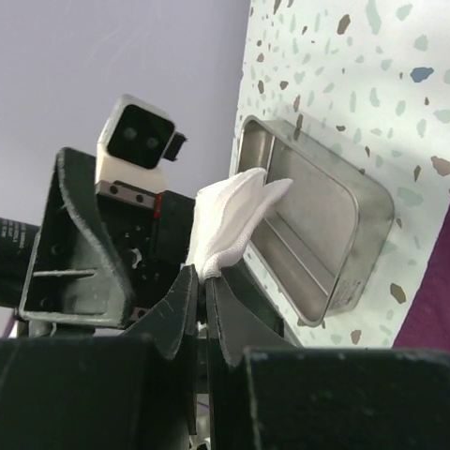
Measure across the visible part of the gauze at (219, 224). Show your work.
Physical size ≈ 4.6 cm
Opposite edges: (192, 264), (259, 168)
Size in pixels = √((259 − 192)² + (264 − 168)²) = 117 px
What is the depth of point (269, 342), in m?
0.08
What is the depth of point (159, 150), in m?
0.27
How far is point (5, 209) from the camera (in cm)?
60.9
